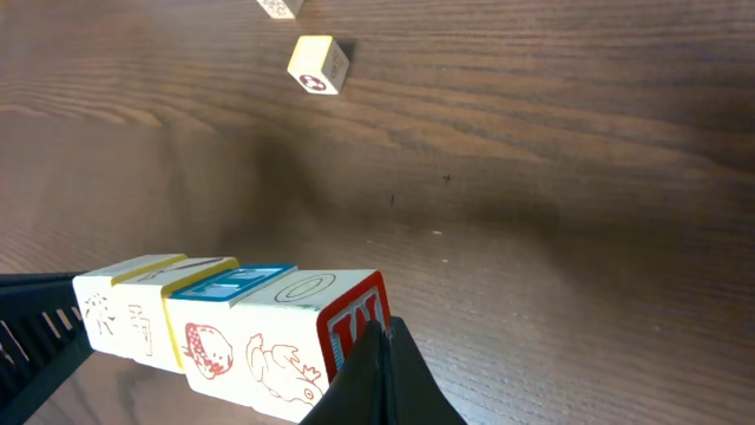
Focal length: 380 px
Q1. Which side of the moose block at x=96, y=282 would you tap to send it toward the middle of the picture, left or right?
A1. left

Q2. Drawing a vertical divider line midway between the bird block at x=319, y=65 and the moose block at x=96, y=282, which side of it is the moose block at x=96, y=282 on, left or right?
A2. left

